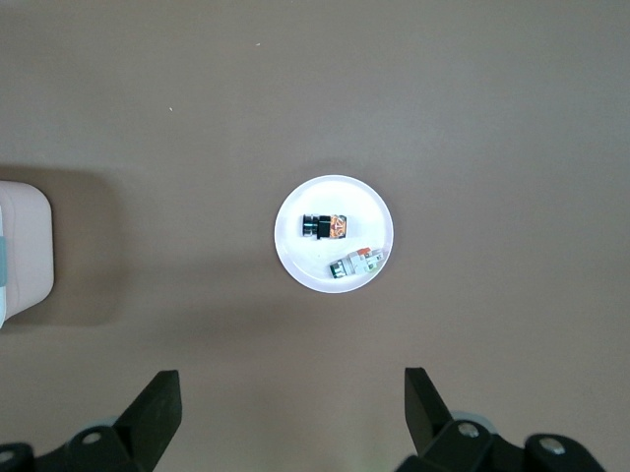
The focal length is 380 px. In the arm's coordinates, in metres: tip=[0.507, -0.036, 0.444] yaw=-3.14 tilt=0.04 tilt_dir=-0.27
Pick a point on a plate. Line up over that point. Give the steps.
Plate: at (307, 258)
Spot straight below the gripper: (318, 245)
Offset right in the picture ≈ -0.018 m
Offset up in the picture ≈ -0.021 m
Picture right, in the arm's axes = (cos(yaw), sin(yaw)) = (cos(-3.14), sin(-3.14)) = (-1.000, -0.002)
Picture up, in the arm's axes = (-sin(yaw), cos(yaw)) = (0.002, -1.000)
Move = offset right × picture right + offset up × picture up = -0.018 × (-1.000, -0.002) + (-0.021) × (0.002, -1.000) = (0.018, 0.021) m
New position = tip + move = (0.507, -0.036) + (0.018, 0.021) = (0.525, -0.015) m
Distance to move = √(0.018² + 0.021²) = 0.028 m
Already lined up (within 0.02 m)? 0.028 ≥ 0.02, so no
